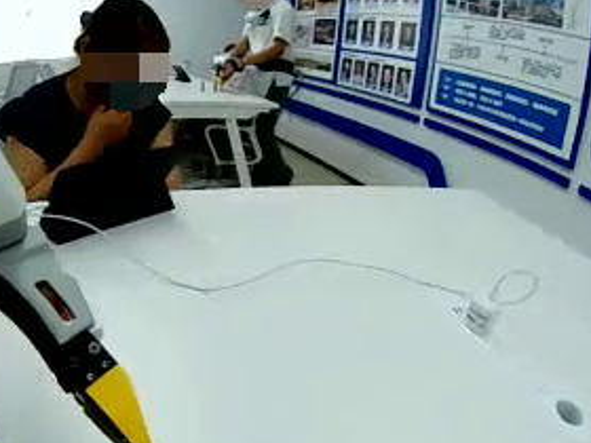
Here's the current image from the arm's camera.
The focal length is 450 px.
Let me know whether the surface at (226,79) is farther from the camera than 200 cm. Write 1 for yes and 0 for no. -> 1
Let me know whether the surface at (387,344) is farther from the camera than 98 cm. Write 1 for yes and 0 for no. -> 0
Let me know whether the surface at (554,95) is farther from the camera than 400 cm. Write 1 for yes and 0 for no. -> 0
